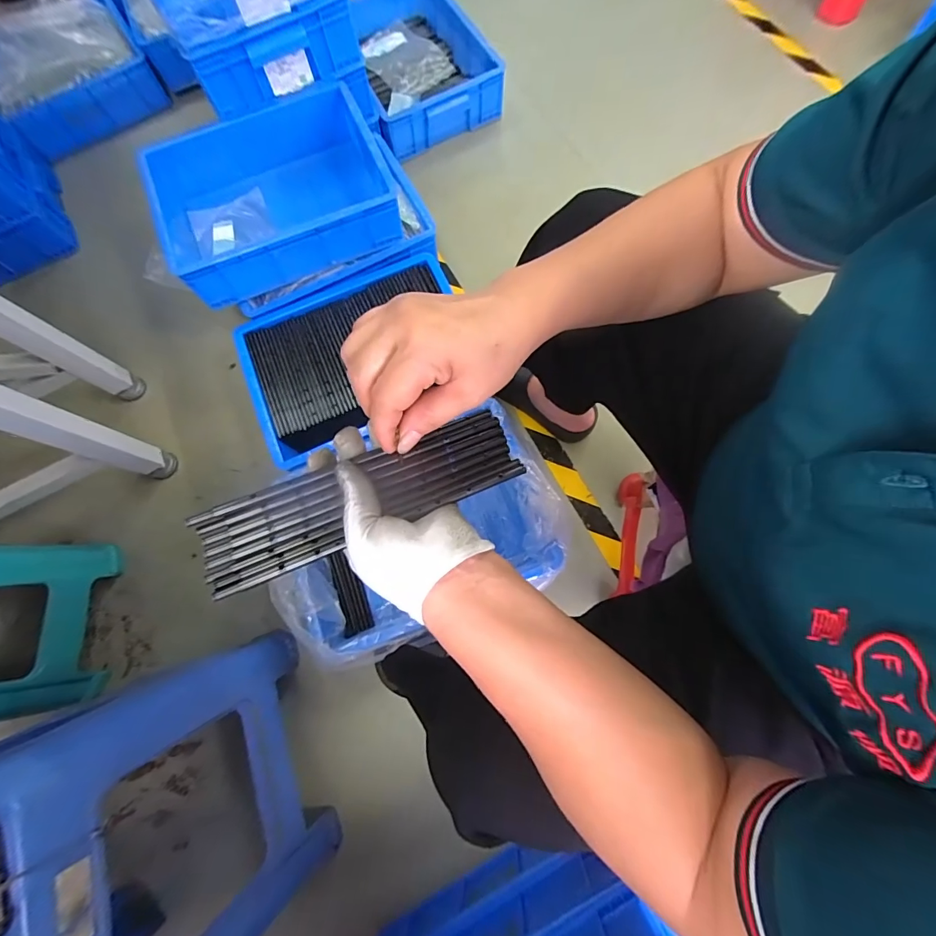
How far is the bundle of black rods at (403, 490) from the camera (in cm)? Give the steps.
Edges: (203, 560), (506, 437)
Real size: about 23.4 cm
Size in the image = sqrt((506 - 203)^2 + (560 - 437)^2) = 327 px
Focal length: about 430 px
Depth = focal length * real size / size in the image = 430 * 23.4 / 327 = 30.8 cm
